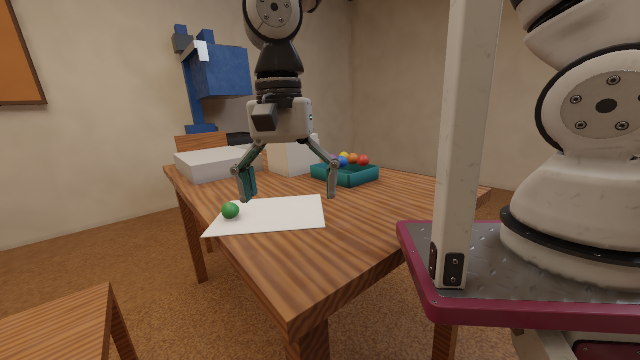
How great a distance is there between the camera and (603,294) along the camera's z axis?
0.260m

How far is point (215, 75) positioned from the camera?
2221mm

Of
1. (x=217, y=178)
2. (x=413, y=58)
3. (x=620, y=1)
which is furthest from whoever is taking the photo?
(x=413, y=58)

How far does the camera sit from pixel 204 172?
0.958 meters

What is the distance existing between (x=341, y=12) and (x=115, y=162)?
378.9 centimetres

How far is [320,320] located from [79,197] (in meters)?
3.124

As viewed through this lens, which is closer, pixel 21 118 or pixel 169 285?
pixel 169 285

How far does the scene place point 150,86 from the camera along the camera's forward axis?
2.549 m

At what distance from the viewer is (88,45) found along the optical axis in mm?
2215

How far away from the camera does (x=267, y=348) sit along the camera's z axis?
1.102 metres

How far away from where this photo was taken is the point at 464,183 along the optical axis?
241 mm

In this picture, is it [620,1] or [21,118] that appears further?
[21,118]

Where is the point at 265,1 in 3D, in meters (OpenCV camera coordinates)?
(-0.061, -0.201, 0.270)

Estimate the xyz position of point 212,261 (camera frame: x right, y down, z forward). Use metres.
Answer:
(-0.800, 0.607, 1.783)

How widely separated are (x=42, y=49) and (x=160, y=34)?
0.937m

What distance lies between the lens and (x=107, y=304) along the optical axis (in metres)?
0.761

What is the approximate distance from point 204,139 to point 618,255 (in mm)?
2257

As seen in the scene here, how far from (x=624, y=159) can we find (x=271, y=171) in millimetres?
991

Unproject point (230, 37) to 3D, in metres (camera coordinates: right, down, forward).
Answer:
(-1.096, -1.745, 2.935)

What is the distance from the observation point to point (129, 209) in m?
2.637

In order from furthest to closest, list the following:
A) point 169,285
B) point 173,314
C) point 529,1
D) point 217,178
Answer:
point 169,285 → point 173,314 → point 217,178 → point 529,1

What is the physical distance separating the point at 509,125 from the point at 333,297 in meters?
3.201

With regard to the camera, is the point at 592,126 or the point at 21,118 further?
the point at 21,118
